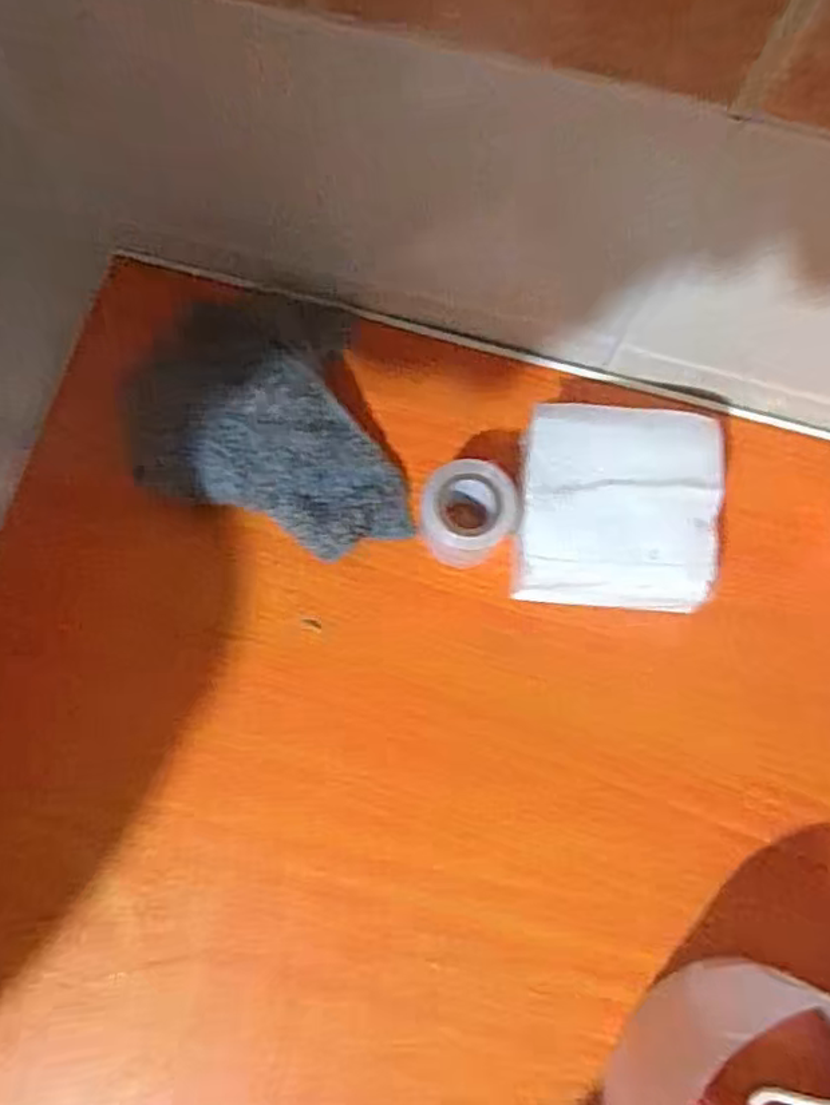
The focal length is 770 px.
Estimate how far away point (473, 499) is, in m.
0.365
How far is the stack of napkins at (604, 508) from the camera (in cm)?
38.7
